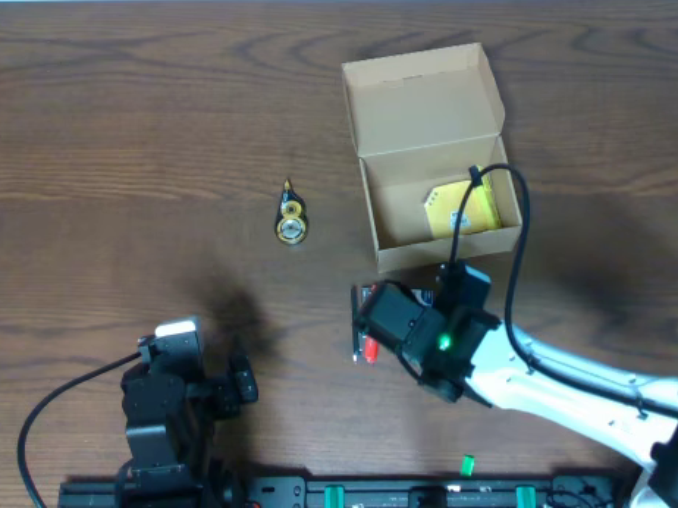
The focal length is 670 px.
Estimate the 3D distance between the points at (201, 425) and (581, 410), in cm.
39.5
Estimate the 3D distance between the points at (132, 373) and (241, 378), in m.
0.116
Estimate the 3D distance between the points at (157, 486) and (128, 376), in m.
0.154
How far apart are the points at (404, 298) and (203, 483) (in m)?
0.254
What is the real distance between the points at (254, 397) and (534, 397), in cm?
37.7
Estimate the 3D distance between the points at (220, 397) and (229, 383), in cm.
2.2
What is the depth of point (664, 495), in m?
0.422
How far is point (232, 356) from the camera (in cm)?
74.5
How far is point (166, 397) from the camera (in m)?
0.609
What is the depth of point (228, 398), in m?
0.739
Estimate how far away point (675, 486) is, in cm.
41.1
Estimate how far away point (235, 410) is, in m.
0.750
